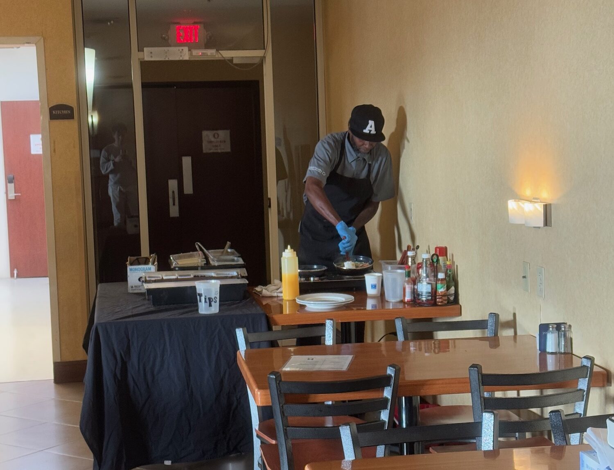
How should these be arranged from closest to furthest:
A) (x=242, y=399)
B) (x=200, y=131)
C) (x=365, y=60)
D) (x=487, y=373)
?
(x=487, y=373)
(x=242, y=399)
(x=365, y=60)
(x=200, y=131)

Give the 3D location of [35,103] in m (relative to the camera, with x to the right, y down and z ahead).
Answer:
(-3.86, -1.87, 10.04)

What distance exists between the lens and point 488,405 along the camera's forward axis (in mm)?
1715

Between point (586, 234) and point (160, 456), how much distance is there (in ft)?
6.26

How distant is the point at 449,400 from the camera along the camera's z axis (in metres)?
3.34

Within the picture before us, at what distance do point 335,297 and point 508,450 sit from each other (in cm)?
165

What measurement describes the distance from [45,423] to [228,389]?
160cm

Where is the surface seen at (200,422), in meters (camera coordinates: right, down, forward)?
(-0.44, 0.78, 2.93)

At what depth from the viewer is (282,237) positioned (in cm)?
557

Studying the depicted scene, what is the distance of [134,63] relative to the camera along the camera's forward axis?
206 inches

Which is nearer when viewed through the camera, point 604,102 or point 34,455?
point 604,102

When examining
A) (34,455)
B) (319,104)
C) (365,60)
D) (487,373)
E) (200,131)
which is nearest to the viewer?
(487,373)

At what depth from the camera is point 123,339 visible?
2811 millimetres

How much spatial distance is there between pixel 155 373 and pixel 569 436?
169cm

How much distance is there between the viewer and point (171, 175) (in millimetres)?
6637

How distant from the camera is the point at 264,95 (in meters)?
5.59

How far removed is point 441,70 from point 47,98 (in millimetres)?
2819

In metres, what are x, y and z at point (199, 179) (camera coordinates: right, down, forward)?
(-1.02, -0.53, 6.71)

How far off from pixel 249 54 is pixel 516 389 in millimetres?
4046

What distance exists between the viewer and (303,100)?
551 centimetres

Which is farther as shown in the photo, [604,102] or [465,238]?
[465,238]

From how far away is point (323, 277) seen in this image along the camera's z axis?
350 centimetres

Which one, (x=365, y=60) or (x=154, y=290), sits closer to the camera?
(x=154, y=290)
